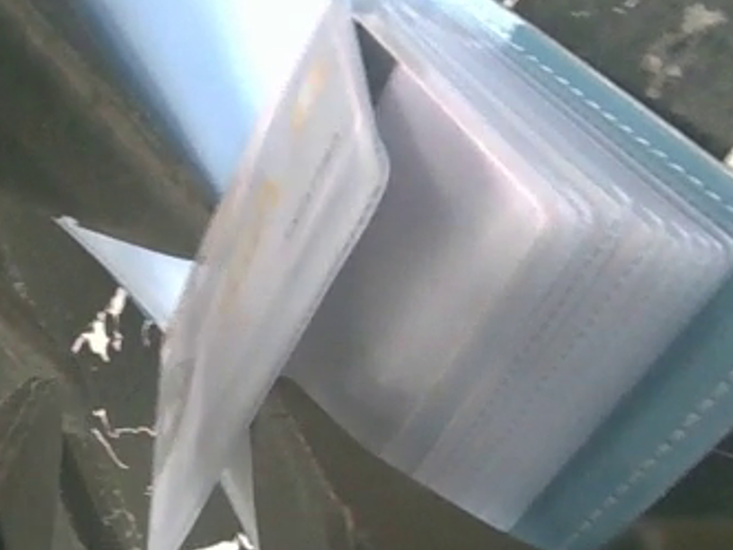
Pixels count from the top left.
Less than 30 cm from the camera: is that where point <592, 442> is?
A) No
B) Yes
B) Yes
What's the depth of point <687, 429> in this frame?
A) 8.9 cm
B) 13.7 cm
B) 13.7 cm
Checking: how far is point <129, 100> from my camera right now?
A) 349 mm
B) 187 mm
B) 187 mm
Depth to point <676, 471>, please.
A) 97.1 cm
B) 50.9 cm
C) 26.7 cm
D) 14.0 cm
D) 14.0 cm
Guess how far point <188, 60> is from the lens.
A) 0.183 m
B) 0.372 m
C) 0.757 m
A) 0.183 m
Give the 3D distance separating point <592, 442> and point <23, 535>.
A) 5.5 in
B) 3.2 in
B) 3.2 in
